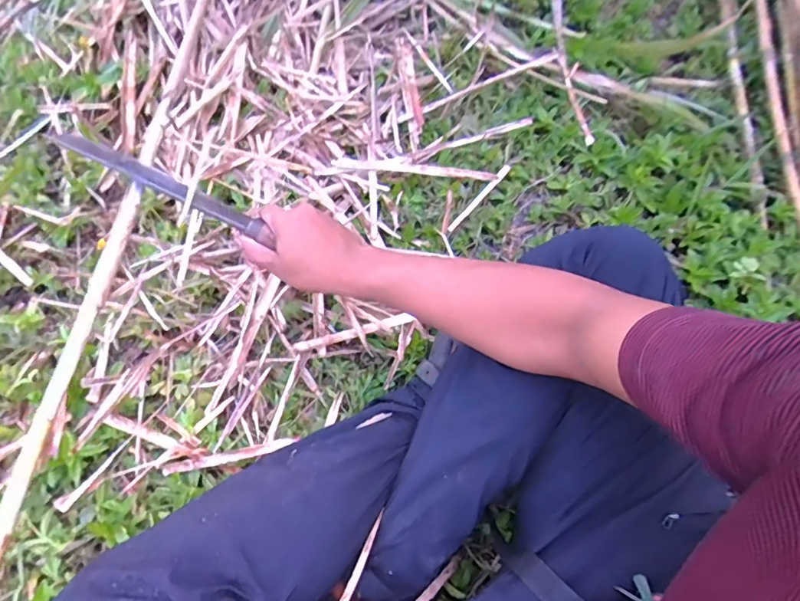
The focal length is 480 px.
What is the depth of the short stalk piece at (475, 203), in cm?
66.5
